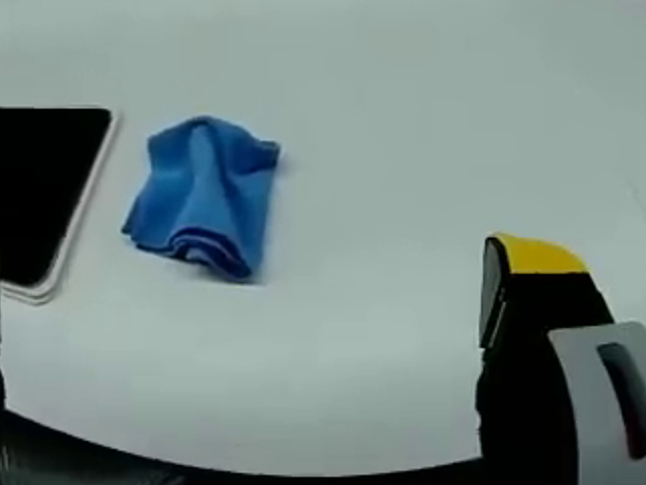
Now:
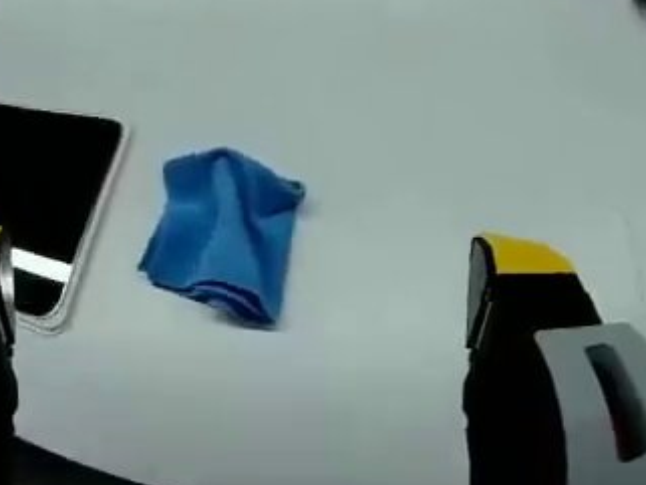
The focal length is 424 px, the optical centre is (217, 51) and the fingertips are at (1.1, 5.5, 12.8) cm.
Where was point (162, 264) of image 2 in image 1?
[145, 227]
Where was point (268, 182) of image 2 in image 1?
[244, 142]
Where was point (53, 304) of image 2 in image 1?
[42, 273]
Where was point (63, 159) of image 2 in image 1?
[55, 150]
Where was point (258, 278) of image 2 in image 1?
[235, 230]
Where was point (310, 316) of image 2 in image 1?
[293, 269]
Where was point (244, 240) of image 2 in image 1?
[221, 195]
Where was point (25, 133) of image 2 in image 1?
[21, 131]
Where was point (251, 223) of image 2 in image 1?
[228, 179]
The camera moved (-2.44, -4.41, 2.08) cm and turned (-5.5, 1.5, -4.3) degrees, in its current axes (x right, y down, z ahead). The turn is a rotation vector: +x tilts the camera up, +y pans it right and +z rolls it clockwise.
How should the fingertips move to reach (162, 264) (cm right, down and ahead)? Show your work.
In image 1: (145, 227)
Lens distortion: too large to triangulate
Estimated depth ≈ 22.0 cm
Right of the camera ≈ -3.2 cm
Down from the camera ≈ 12.2 cm
From the fingertips = (right, down, depth) - fingertips = (-3.2, 12.2, 22.0) - (1.1, 5.5, 12.8) = (-4.3, 6.7, 9.2) cm
Between the fingers? no
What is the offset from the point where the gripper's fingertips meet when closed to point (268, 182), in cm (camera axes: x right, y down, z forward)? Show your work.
In image 1: (244, 142)
Lens distortion: small
With the camera's turn undone = (244, 142) rotated by (5.5, -1.5, 4.3) degrees = (227, 101)
Parallax in y = 101 - 182 = -81 px
Pixels from centre = 101 - 51 = 50 px
Depth = (focal length * move down - pixels from centre * move ahead) / parallax = (424 * (-4.41) - 50 * 2.08) / (-81) = (-1869.84 - 104) / (-81) = -1973.84 / (-81) = 24.4 cm
Right of the camera ≈ 3.0 cm
Down from the camera ≈ 7.8 cm
From the fingertips = (right, down, depth) - fingertips = (3.0, 7.8, 24.4) - (1.1, 5.5, 12.8) = (1.9, 2.3, 11.6) cm
Between the fingers? no
